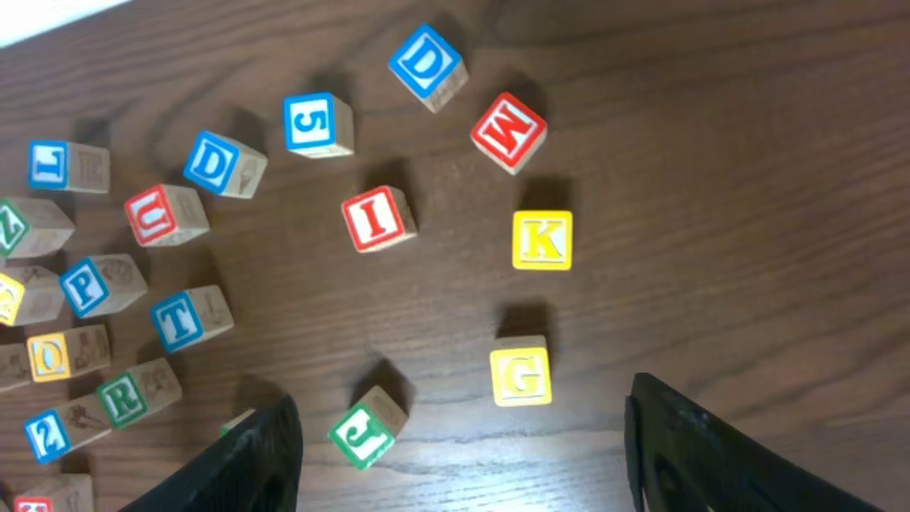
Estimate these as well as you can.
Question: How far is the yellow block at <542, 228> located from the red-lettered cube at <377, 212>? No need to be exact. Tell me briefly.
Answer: Estimated: 4 in.

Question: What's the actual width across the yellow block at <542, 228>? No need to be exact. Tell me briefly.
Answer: The yellow block at <542, 228>: about 1 in.

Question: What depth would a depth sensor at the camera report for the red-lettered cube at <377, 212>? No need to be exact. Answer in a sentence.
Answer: I'd say 10 in.

